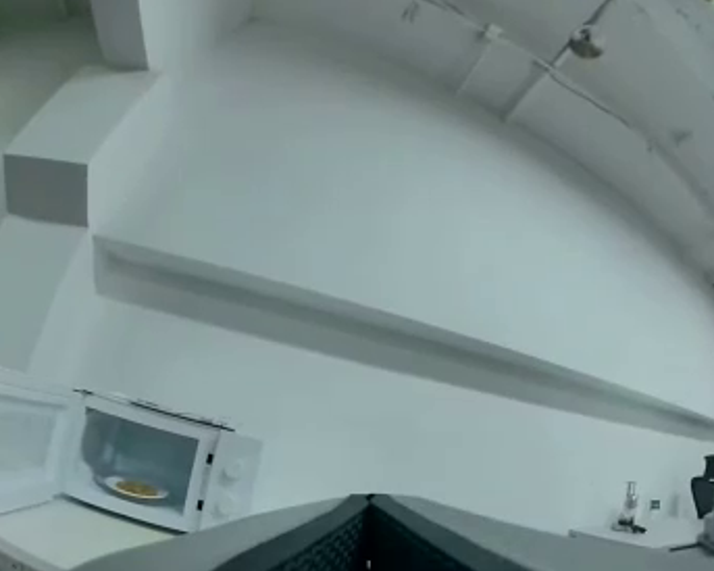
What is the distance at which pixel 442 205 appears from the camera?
53.68 inches

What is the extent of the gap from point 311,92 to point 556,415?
195.9 cm

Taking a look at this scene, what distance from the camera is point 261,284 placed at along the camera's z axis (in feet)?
3.421

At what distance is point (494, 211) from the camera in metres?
1.459

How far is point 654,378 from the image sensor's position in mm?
1395

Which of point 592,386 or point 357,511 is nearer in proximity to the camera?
point 357,511

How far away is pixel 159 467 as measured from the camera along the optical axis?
0.741 meters

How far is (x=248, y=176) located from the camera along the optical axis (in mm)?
1148

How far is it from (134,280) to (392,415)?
106.8cm

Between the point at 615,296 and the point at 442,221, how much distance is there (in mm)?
1215

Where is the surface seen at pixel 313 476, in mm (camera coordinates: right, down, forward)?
(-152, 619, 903)

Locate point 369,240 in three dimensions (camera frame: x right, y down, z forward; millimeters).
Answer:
(45, -166, 1169)

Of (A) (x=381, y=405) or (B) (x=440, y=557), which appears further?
(A) (x=381, y=405)

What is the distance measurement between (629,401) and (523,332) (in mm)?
1047

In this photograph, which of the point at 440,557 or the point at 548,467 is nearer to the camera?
the point at 440,557

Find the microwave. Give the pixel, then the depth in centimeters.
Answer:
(144,461), 73.6 centimeters

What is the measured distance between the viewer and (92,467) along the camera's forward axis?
58.3 centimetres

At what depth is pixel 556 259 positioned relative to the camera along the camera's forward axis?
4.826 feet
